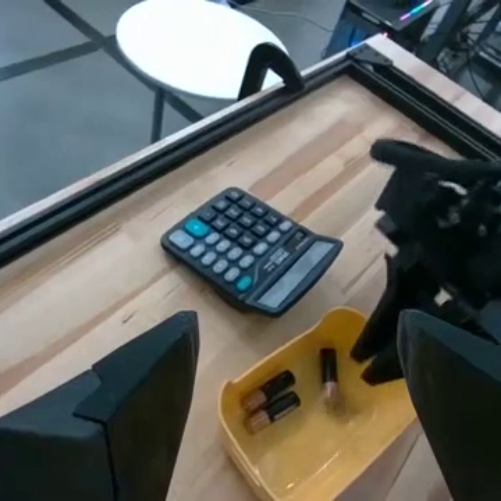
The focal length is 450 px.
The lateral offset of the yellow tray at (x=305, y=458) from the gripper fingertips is two centimetres to the right.
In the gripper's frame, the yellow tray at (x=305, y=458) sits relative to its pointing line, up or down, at twenty-two centimetres down.
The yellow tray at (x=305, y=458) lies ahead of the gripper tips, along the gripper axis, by nineteen centimetres.
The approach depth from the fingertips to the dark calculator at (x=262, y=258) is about thirty-one centimetres.
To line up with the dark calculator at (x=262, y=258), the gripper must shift left.
